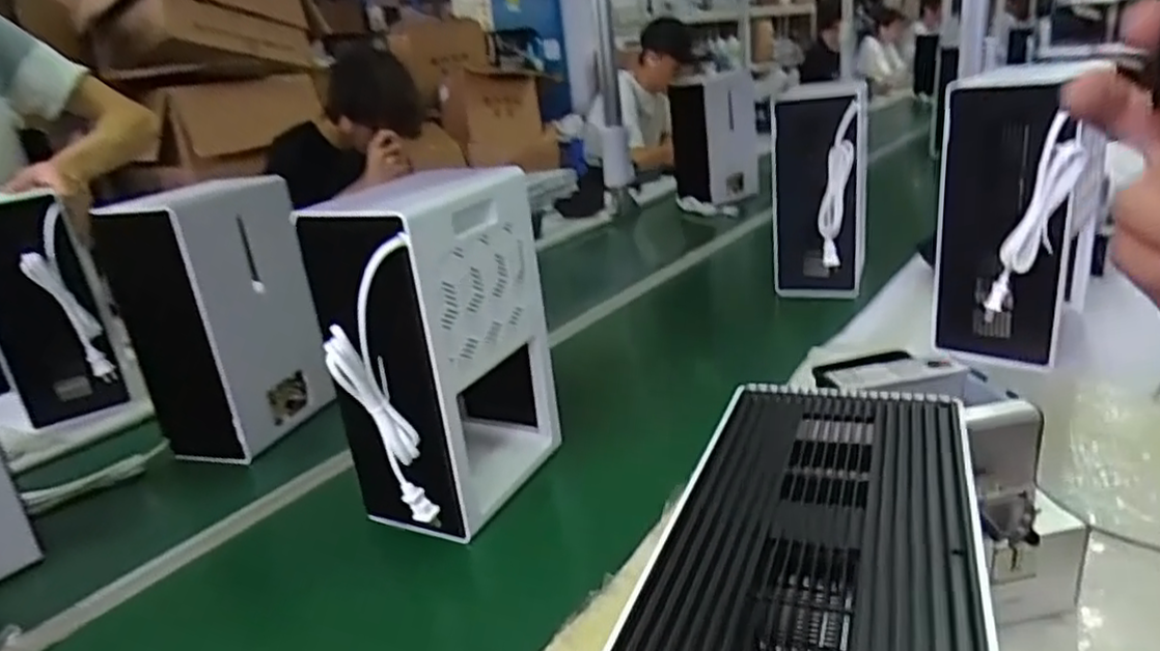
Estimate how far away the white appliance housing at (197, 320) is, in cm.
103.7
